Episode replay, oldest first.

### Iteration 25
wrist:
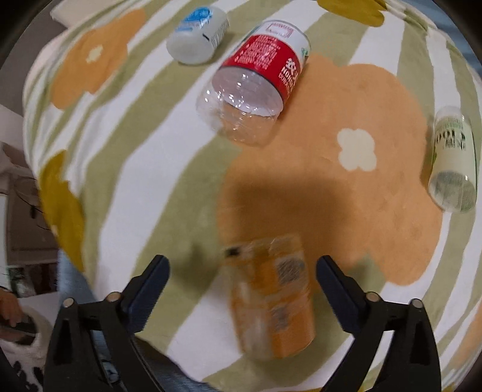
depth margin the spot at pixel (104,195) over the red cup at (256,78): 4 cm
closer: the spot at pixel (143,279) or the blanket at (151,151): The spot at pixel (143,279)

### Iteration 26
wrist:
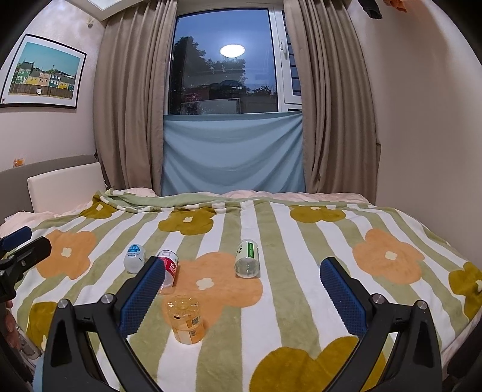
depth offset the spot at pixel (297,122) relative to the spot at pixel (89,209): 44 cm
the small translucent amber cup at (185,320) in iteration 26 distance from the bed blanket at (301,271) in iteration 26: 31 cm
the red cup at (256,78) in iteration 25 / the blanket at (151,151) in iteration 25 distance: 10 cm
